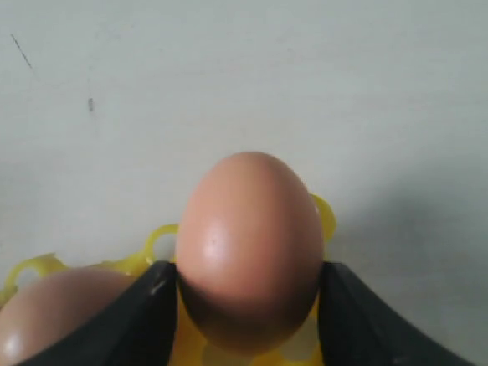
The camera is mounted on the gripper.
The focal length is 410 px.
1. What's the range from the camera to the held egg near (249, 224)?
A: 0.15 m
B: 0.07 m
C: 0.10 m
C: 0.10 m
